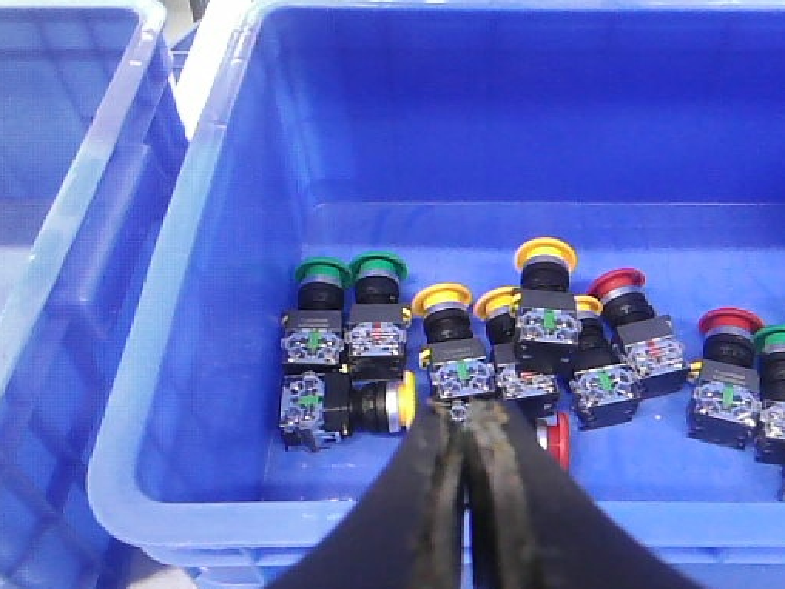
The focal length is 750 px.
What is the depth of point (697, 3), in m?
0.440
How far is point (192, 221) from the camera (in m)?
0.326
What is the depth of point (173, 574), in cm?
37.4
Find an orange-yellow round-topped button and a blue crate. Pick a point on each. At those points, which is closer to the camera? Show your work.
Orange-yellow round-topped button: pixel (545, 245), depth ~ 46.0 cm
Blue crate: pixel (93, 215), depth ~ 33.9 cm
Depths: 33.9 < 46.0
Answer: blue crate
